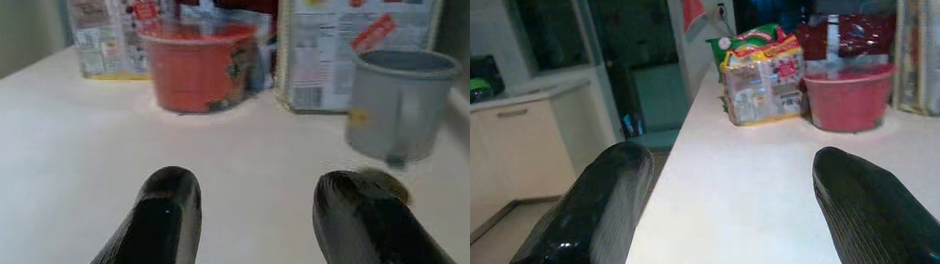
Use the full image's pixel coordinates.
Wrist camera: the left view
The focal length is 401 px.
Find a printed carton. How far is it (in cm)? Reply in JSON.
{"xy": [367, 9], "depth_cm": 37.2}
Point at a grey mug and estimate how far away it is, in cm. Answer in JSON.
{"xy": [401, 105], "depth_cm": 30.7}
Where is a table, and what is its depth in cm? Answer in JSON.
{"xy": [28, 179], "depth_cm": 32.3}
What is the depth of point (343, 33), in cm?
38.4
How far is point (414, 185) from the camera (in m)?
0.30
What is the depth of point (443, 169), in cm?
32.0
